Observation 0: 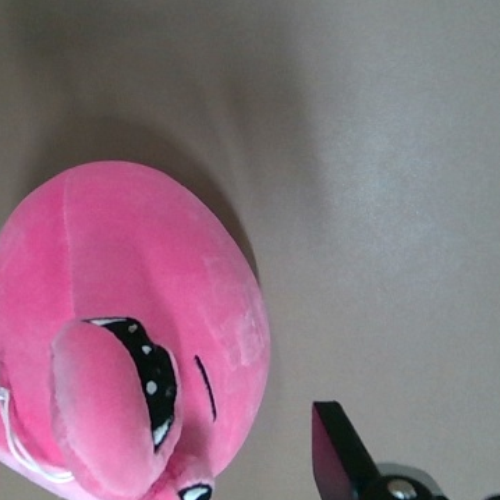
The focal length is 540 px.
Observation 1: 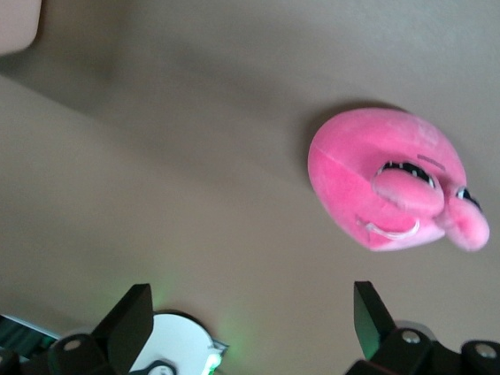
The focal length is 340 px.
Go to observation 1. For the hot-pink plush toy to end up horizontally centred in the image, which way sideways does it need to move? left
